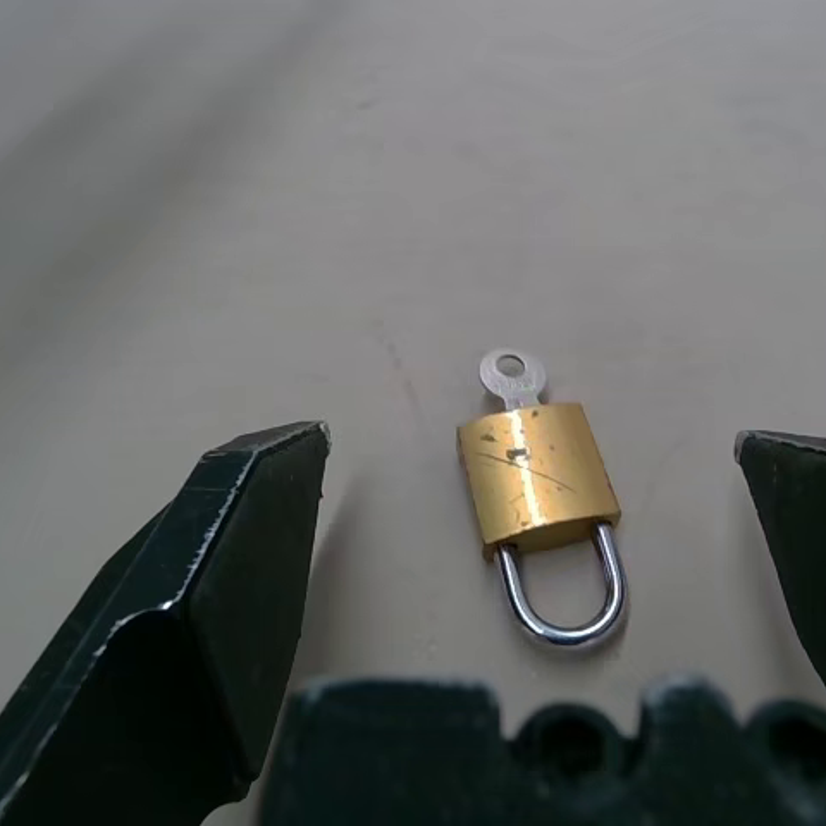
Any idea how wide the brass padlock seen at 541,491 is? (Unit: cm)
2.2 cm
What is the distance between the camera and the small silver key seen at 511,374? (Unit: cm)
12.6 cm
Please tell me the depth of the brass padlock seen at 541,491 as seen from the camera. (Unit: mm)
105 mm
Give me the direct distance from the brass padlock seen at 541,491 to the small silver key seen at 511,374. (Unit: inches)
1.1 in
